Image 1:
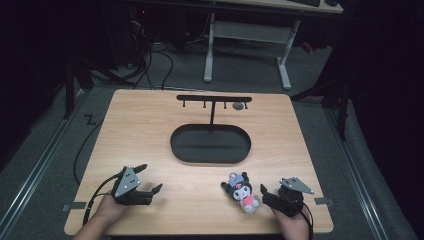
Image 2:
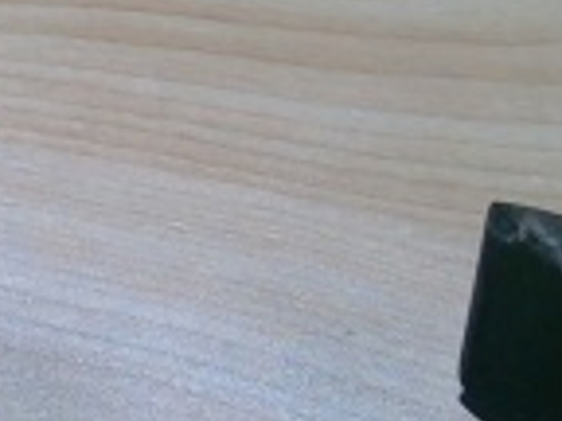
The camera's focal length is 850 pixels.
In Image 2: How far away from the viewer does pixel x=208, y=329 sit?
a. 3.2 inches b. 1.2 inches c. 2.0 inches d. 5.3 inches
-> d
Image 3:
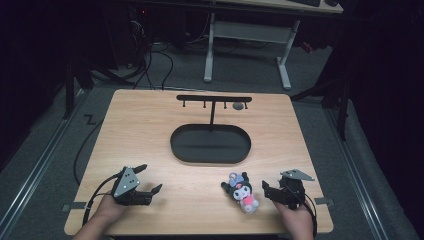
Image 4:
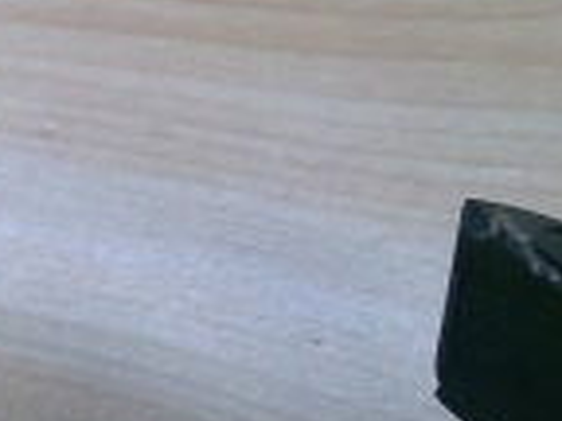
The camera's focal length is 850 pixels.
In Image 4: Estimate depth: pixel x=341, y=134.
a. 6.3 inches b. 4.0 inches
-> a
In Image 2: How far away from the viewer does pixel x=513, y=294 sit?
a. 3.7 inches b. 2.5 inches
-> a
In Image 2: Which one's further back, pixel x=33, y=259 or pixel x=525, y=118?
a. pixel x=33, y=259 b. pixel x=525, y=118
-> b
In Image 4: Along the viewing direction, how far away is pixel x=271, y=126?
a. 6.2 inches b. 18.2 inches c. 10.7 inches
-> a
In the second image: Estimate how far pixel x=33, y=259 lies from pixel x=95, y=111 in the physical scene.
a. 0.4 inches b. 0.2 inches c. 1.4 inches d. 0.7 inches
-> c
